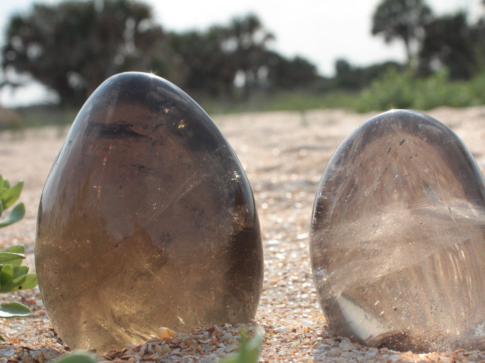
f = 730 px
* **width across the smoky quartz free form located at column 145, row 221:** 7.2 cm.
